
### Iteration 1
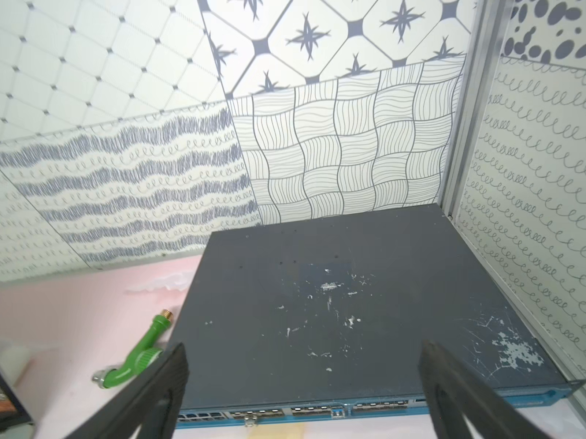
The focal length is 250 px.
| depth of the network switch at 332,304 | 34 centimeters. |

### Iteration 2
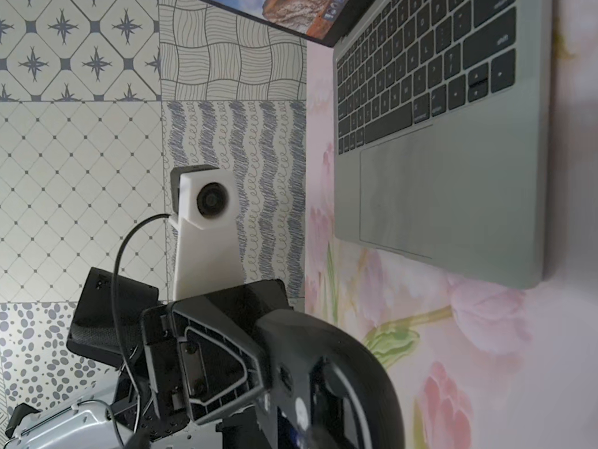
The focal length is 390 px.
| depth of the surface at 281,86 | 72 centimeters. |
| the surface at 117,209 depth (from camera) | 68 centimeters. |
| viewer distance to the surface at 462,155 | 26 centimeters. |
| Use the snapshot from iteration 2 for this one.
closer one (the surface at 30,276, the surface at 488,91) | The surface at 488,91. |
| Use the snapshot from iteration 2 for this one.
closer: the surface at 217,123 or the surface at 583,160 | The surface at 583,160. |
